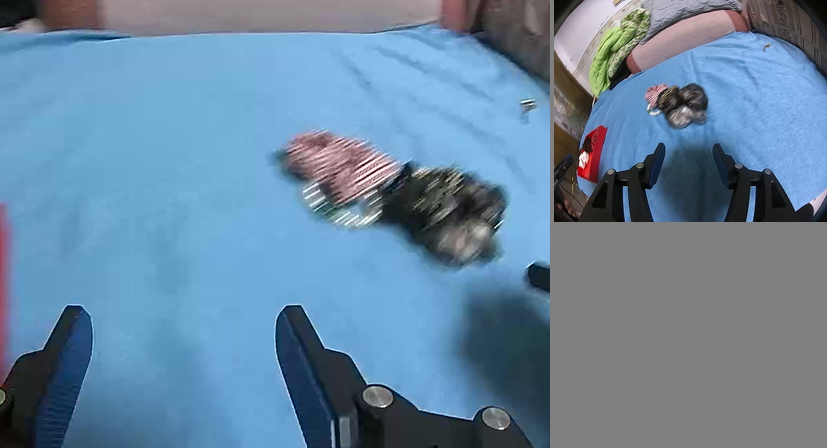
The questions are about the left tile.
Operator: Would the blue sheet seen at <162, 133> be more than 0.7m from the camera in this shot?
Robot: no
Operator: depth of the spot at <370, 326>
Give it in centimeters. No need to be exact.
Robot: 28cm
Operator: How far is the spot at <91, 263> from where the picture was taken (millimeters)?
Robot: 277mm
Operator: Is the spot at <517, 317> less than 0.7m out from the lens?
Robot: yes
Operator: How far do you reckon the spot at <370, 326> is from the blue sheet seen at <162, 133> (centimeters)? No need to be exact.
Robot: 26cm
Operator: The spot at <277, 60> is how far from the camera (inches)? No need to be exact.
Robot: 21in
